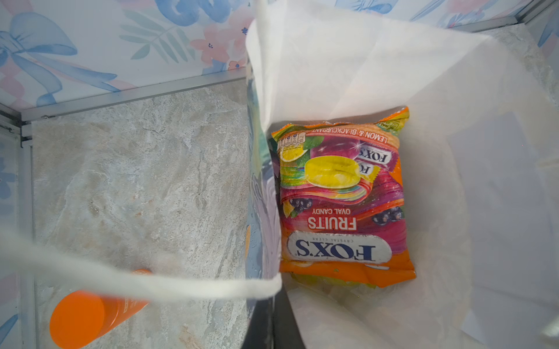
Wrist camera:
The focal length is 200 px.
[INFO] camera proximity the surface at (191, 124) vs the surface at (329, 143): surface at (329, 143)
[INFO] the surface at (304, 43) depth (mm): 133
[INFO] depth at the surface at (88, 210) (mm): 317
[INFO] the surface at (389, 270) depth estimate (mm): 189
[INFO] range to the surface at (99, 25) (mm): 278
